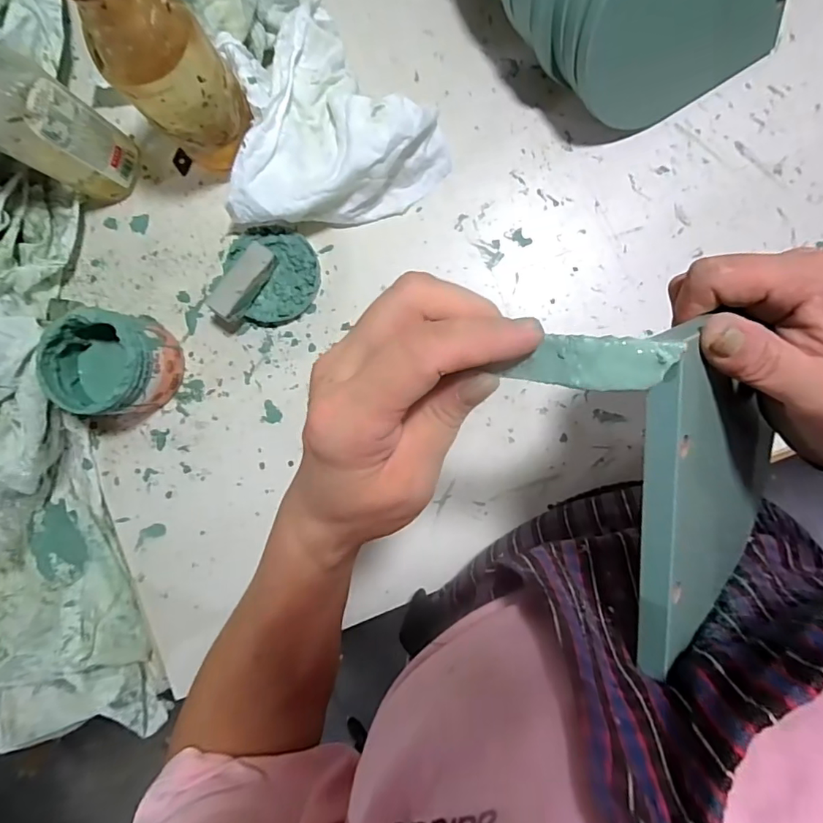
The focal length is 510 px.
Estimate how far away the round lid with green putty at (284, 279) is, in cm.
44.9
